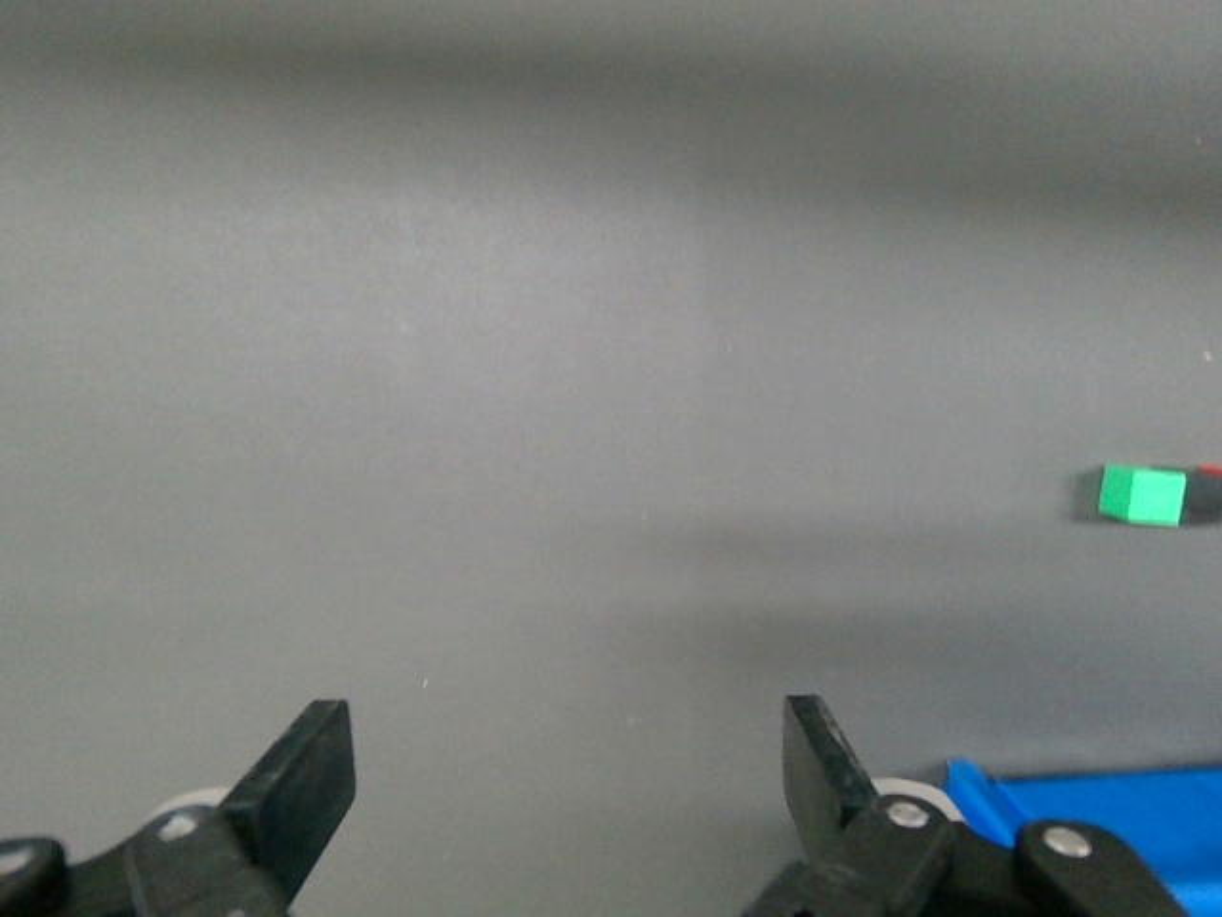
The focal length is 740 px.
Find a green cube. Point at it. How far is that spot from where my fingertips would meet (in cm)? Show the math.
Where the fingertips would meet: at (570, 746), depth ≈ 16.4 cm
Green cube: at (1135, 495), depth ≈ 51.0 cm
Ahead = object depth − fingertip depth = 51.0 − 16.4 = 34.6 cm
Right of the fingertips ≈ 37.1 cm
Down from the fingertips ≈ -4.2 cm
Distance = √(ahead² + right² + down²) = √(34.6² + 37.1² + (-4.2)²) = 50.9 cm
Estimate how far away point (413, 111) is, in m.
0.511
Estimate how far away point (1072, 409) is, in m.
0.537
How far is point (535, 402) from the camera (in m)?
0.537
